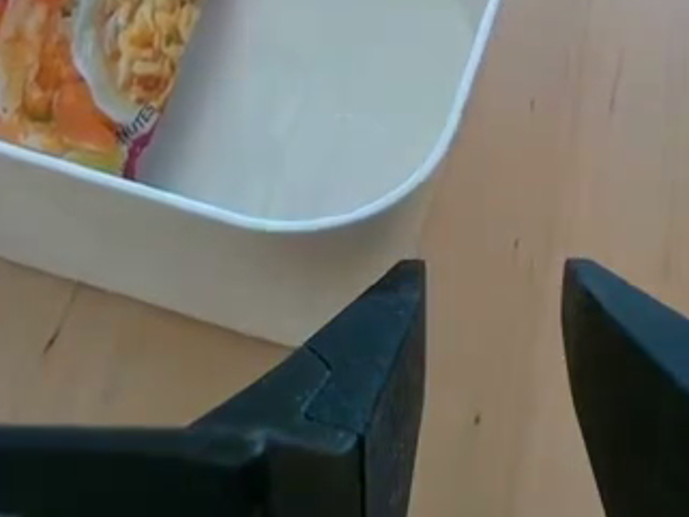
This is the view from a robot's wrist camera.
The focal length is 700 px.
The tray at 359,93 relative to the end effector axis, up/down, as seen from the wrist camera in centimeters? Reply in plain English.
You need 0.5 cm up.
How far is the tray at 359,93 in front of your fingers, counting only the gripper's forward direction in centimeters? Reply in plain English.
It's 10.5 cm.
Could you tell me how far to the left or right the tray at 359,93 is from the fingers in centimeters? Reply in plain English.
3.0 cm left.
